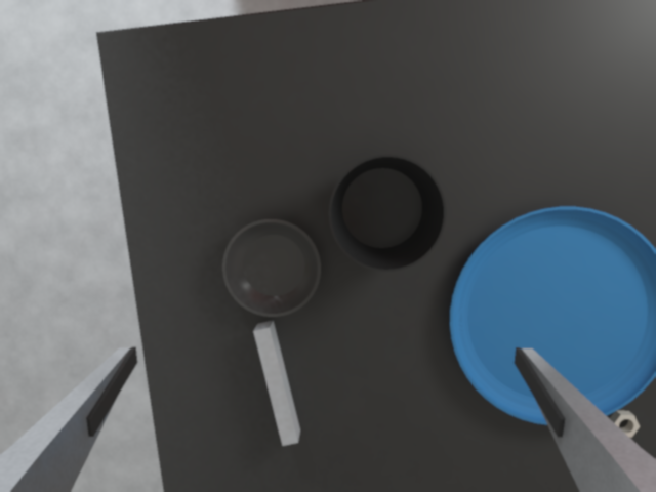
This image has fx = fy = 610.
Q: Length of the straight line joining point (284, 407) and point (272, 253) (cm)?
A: 12.8
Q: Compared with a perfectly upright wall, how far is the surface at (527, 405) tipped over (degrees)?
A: 62
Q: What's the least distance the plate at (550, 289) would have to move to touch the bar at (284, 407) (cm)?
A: 14.3
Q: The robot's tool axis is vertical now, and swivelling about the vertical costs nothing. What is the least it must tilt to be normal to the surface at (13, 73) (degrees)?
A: 0
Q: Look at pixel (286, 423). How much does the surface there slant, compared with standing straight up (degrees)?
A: 89
